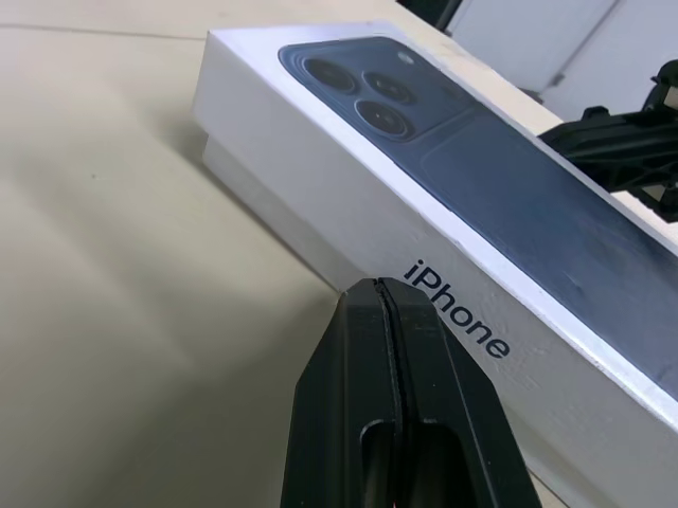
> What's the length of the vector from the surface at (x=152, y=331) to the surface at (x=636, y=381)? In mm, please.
105
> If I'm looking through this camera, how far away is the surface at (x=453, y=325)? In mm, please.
99
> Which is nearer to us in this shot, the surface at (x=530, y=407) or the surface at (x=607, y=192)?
surface at (x=530, y=407)
